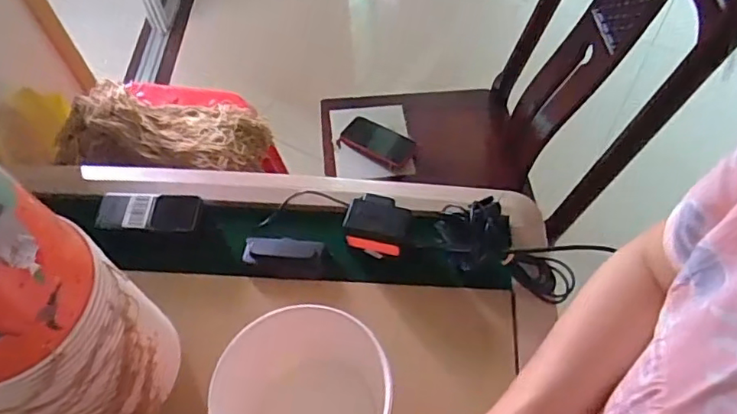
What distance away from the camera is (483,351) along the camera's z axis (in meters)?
0.647

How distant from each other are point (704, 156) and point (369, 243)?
189.5cm

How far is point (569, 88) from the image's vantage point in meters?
0.990

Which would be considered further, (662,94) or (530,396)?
(662,94)

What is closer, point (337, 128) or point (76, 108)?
point (76, 108)

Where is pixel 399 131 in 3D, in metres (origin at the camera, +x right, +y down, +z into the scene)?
(0.069, -0.168, 1.267)

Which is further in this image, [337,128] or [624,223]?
[624,223]

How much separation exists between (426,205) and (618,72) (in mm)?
403

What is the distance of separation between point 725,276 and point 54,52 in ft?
4.621

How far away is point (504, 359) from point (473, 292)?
0.310 ft

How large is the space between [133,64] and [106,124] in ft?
4.263

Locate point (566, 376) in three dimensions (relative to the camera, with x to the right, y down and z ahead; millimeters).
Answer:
(144, 124, 412)

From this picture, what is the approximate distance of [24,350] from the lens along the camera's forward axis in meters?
0.424

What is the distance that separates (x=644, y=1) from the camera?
0.834 meters

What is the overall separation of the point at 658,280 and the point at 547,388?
11.2 cm

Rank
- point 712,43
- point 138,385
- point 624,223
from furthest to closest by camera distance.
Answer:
point 624,223 → point 712,43 → point 138,385

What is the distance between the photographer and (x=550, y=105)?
40.91 inches

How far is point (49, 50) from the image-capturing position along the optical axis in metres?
1.294

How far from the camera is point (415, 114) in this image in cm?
130.9

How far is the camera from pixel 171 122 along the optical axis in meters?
1.029

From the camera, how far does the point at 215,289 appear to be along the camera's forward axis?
719mm

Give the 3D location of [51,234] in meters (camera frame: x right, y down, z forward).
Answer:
(-0.245, 0.022, 0.439)

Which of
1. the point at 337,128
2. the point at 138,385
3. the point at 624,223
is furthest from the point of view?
the point at 624,223
